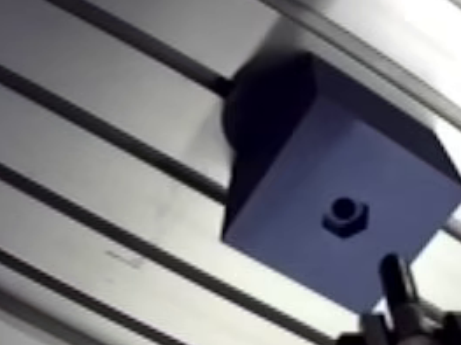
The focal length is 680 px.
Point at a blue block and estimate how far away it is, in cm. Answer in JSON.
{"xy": [347, 193], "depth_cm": 26.5}
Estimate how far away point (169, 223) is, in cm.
35.0
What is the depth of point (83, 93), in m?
0.311
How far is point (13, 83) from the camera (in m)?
0.309
